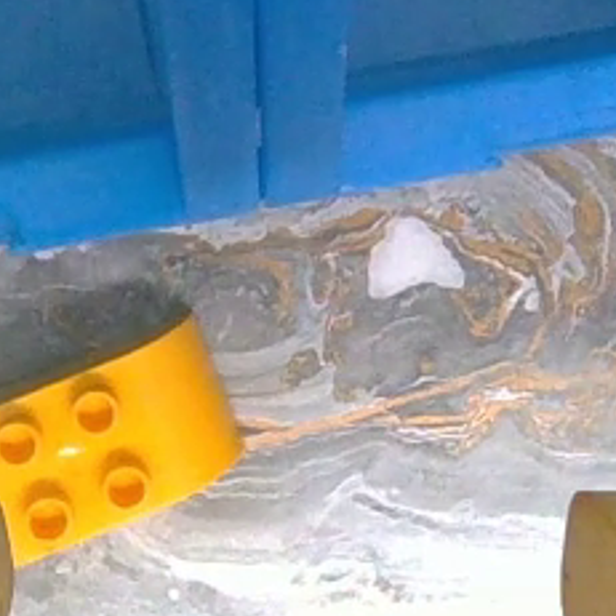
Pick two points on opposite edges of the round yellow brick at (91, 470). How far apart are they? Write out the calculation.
True span: about 3.1 cm
Endpoints: (56, 380), (114, 527)
Apparent span = sqrt((114 - 56)^2 + (527 - 380)^2) = 158 px
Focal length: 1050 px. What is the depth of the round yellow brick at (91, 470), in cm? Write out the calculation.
Depth = focal length * true span / apparent span = 1050 * 3.1 / 158 = 20.6 cm
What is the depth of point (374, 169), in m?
0.173
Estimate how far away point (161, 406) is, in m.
0.208
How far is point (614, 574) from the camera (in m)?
0.080
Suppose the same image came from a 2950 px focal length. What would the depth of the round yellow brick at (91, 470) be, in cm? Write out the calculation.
Depth = focal length * true span / apparent span = 2950 * 3.1 / 158 = 57.9 cm
